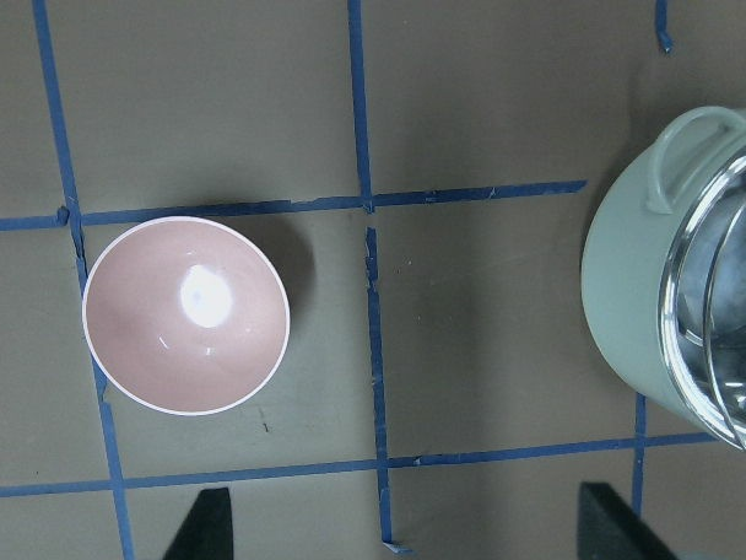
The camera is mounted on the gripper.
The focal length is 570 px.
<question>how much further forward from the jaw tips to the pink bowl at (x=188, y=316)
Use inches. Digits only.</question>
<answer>12.3</answer>
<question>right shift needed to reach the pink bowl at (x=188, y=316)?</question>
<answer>no</answer>
